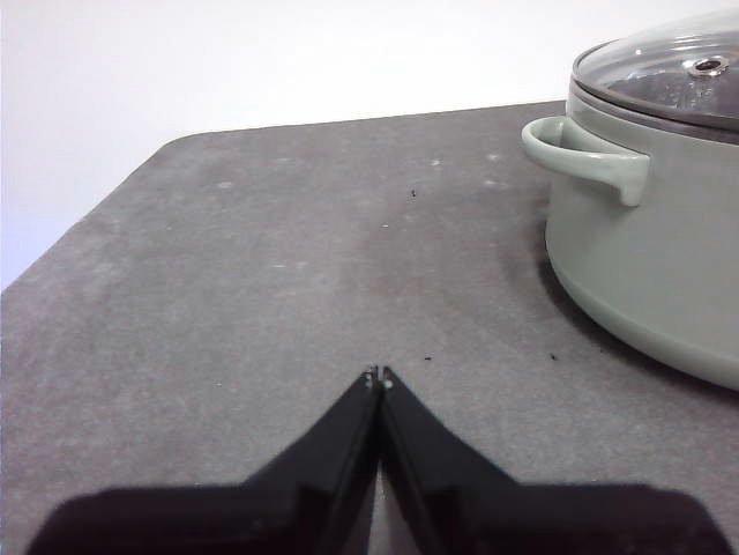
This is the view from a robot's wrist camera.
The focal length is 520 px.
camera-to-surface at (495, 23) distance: 703 mm
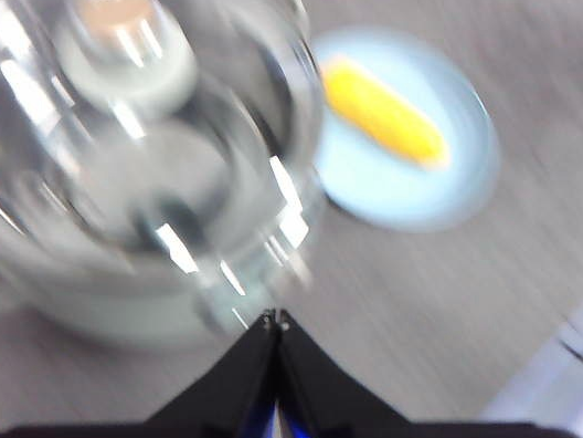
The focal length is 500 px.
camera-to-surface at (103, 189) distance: 380 mm
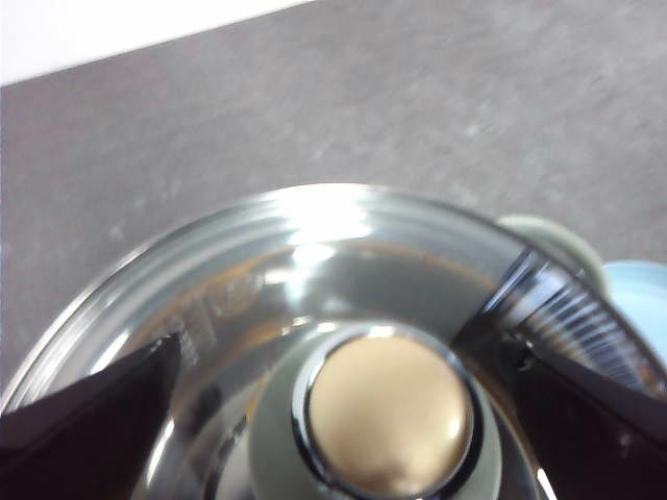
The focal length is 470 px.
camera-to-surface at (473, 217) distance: 221 mm
